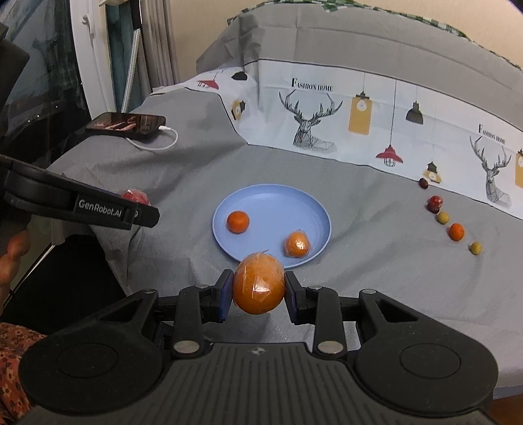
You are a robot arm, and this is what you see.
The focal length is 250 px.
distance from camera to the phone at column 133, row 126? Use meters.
Roughly 0.390 meters.

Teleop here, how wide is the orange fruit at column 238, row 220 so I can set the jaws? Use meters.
Around 0.038 meters across.

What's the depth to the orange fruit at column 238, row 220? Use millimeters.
I'd estimate 411 millimeters.

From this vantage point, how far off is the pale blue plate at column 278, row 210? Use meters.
0.463 meters from the camera.

